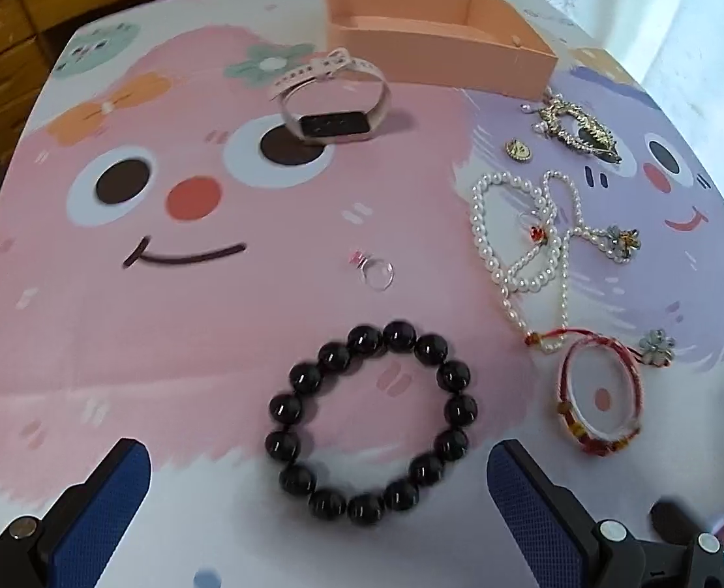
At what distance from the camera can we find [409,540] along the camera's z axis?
14.7cm

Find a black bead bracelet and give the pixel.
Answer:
[372, 423]

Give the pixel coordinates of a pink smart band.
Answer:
[333, 107]

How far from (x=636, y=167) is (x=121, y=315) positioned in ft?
1.290

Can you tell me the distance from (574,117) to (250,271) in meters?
0.297

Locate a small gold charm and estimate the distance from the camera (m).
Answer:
[517,150], 0.250 m

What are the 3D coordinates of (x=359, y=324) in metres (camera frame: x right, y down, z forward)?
(-0.001, 0.014, 0.188)

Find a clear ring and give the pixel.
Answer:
(376,273)

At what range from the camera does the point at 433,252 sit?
210mm

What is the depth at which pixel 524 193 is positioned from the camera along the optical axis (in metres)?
0.238

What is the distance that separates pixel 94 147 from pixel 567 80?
16.59 inches

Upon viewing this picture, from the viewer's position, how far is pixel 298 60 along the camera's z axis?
28.4 centimetres

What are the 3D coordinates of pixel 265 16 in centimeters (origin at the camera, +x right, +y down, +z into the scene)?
(-8.5, -28.2, 32.6)

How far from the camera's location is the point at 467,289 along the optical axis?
0.202 meters

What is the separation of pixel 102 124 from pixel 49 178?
0.196 ft

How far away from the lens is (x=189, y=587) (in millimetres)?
127

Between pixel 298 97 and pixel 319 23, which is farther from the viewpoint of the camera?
pixel 319 23

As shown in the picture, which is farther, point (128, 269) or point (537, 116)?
point (537, 116)

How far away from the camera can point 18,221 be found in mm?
201

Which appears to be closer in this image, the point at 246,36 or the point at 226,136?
the point at 226,136

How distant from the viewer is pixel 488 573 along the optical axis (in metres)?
0.142
